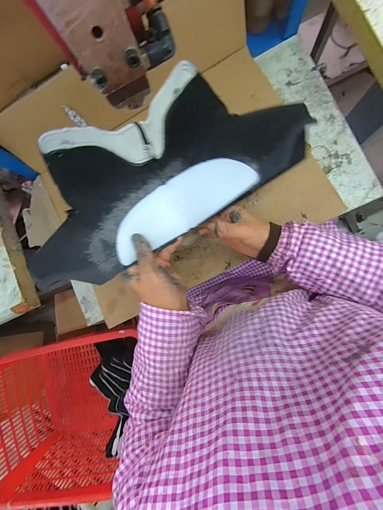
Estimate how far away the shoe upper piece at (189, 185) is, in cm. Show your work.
Edges: (30, 272), (305, 104)
True size ~ 43.1 cm
Size in pixels = sqrt((305 - 30)**2 + (272 - 104)**2) = 322 px
Focal length ~ 220 px
Distance = focal length * true size / size in pixels = 220 * 43.1 / 322 = 29.4 cm
